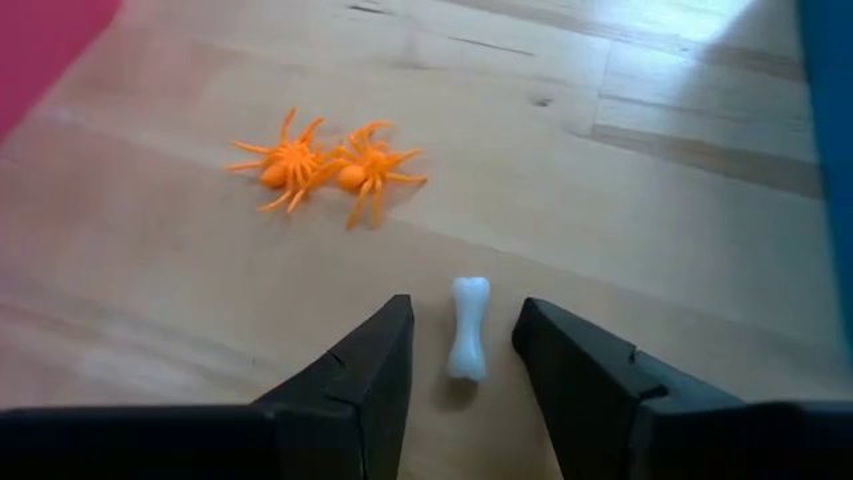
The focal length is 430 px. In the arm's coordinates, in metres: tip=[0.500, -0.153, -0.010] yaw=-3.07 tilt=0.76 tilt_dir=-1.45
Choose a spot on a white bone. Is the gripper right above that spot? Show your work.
White bone: at (467, 360)
Spot straight below the gripper: (476, 313)
Error right in the image ~ -0.003 m
Error up in the image ~ -0.013 m
Image right, in the arm's axes = (cos(yaw), sin(yaw)) = (cos(-3.07), sin(-3.07)) = (-0.997, -0.072)
Image up, in the arm's axes = (-sin(yaw), cos(yaw)) = (0.072, -0.997)
Move = error right * image right + error up * image up = -0.003 * (-0.997, -0.072) + (-0.013) * (0.072, -0.997) = (0.002, 0.013) m
Goal = tip + move = (0.500, -0.153) + (0.002, 0.013) = (0.502, -0.140) m
Length of the move = sqrt(0.002**2 + 0.013**2) = 0.013 m
Lined up (within 0.02 m)? 0.013 < 0.02, so yes
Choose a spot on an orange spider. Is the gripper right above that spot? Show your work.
Orange spider: at (288, 164)
Spot straight below the gripper: (476, 313)
Error right in the image ~ -0.049 m
Error up in the image ~ 0.039 m
Image right, in the arm's axes = (cos(yaw), sin(yaw)) = (cos(-3.07), sin(-3.07)) = (-0.997, -0.072)
Image up, in the arm's axes = (-sin(yaw), cos(yaw)) = (0.072, -0.997)
Move = error right * image right + error up * image up = -0.049 * (-0.997, -0.072) + 0.039 * (0.072, -0.997) = (0.052, -0.035) m
Goal = tip + move = (0.500, -0.153) + (0.052, -0.035) = (0.552, -0.188) m
Length of the move = sqrt(0.052**2 + (-0.035)**2) = 0.063 m
Lined up (within 0.02 m)? 0.063 >= 0.02, so no
